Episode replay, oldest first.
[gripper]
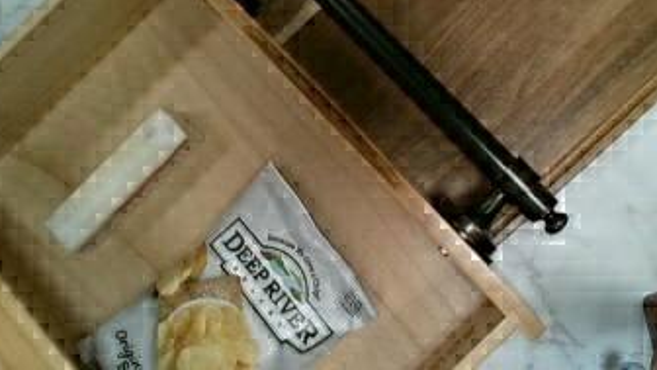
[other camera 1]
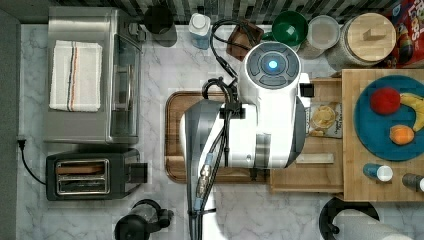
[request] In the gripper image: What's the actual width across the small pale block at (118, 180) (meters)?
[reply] 0.030
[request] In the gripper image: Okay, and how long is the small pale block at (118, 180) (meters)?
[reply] 0.115
